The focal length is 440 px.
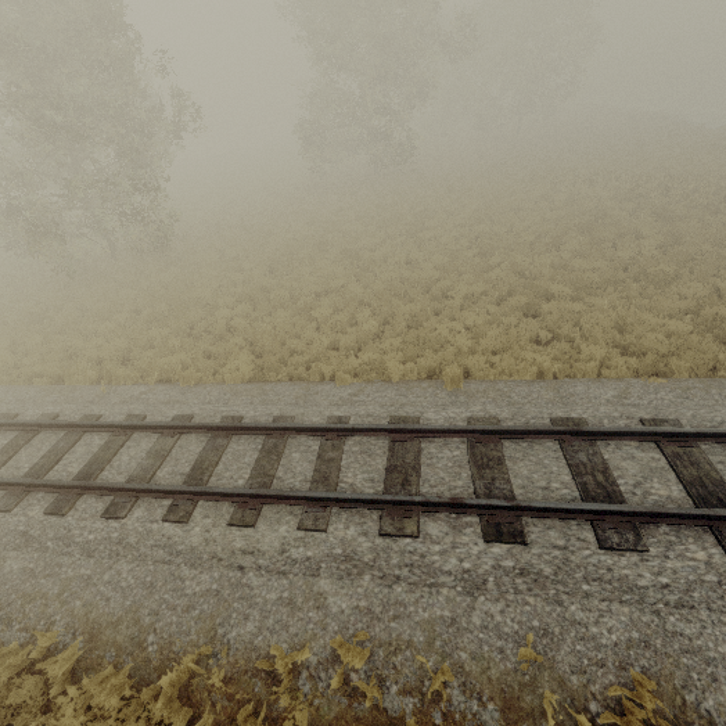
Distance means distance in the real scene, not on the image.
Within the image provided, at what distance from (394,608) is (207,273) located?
14.6 m

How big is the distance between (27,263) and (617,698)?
2616cm

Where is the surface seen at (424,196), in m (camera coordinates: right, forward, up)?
(3.47, 25.11, 9.60)

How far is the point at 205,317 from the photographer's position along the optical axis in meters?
14.6

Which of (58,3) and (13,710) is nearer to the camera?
(13,710)

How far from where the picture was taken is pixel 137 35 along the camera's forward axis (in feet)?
51.3

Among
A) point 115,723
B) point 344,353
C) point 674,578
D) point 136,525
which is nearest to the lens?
point 115,723

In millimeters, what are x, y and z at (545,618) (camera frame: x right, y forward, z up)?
(2065, 5428, -2911)

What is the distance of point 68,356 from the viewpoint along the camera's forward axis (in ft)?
42.1

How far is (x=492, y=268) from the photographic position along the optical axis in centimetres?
1552

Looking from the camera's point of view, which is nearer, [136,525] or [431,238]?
[136,525]

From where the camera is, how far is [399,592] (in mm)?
5792

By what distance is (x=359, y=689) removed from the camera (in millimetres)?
5124

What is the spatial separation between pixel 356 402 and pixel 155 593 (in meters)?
4.71

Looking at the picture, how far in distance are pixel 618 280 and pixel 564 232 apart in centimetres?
418

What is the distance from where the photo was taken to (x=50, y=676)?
5.54 metres

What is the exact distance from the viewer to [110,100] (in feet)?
48.9

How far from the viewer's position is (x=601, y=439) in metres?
7.40

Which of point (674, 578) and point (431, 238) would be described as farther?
point (431, 238)

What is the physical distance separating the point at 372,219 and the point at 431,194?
539 cm

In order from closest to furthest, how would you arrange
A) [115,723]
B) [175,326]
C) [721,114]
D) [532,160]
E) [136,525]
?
[115,723], [136,525], [175,326], [532,160], [721,114]
